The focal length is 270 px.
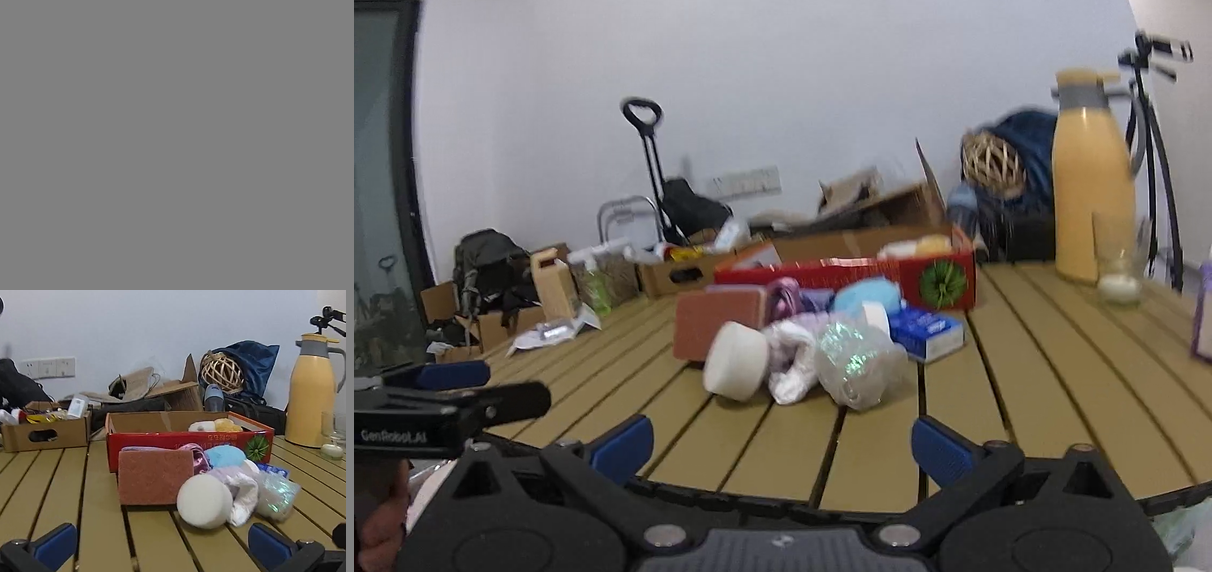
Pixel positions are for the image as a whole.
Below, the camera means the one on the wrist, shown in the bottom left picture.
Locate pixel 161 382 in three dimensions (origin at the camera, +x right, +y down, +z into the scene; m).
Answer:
(-0.050, -0.213, 1.172)

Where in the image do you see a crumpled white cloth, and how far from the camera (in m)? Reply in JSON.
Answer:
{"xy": [243, 496], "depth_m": 0.322}

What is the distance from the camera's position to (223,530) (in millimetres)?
301

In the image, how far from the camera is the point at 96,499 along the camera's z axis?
1.204 feet

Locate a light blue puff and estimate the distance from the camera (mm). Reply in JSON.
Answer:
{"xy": [225, 456], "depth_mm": 454}

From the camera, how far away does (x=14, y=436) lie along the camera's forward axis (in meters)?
0.567

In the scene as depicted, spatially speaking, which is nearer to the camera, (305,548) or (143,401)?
(305,548)

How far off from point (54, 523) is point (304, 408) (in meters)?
0.643

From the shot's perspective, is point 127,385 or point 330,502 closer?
point 330,502

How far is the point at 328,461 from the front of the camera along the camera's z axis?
0.557m

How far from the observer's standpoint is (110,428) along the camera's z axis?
0.524m

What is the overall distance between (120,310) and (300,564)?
1256mm

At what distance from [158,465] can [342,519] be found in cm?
27.2

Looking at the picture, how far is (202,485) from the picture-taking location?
0.299 m

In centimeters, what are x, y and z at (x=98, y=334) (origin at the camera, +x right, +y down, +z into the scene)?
(-33.3, -44.3, 114.2)

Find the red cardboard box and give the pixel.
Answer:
[186, 440]

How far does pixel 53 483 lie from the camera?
41.4cm

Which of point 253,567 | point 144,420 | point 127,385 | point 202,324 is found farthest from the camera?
point 202,324

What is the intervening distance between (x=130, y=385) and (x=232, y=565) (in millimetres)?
757

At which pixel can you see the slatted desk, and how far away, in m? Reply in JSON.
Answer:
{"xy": [27, 492], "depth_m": 0.377}

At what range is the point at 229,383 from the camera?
45.54 inches
